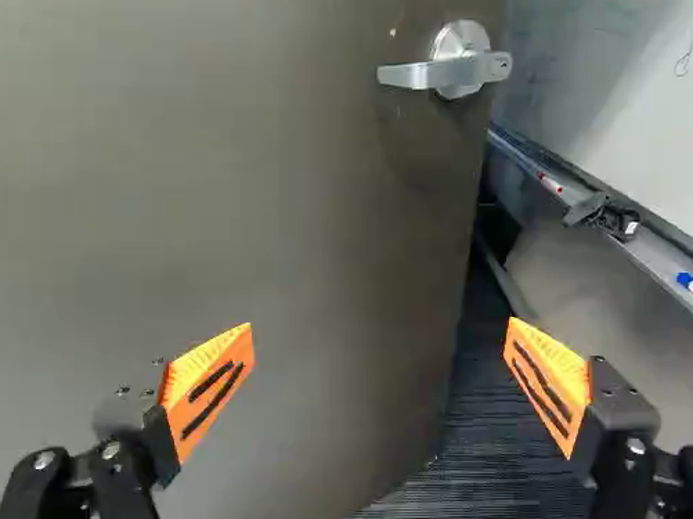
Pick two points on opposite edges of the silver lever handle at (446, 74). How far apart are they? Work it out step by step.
Real size ≈ 6.9 cm
Endpoints: (433, 43), (457, 97)
Size in the image = sqrt((457 - 433)^2 + (97 - 43)^2) = 59 px
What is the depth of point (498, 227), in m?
1.837
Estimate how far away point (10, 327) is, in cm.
29.9
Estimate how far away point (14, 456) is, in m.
0.353
